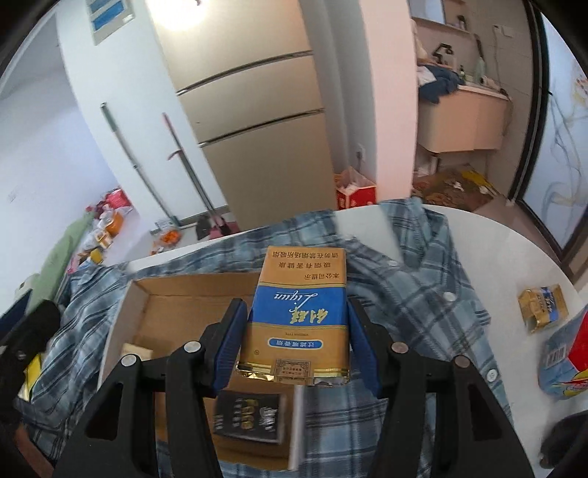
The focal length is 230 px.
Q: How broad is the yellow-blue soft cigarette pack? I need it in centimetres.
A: 5.1
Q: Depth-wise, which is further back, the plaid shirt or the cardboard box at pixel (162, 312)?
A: cardboard box
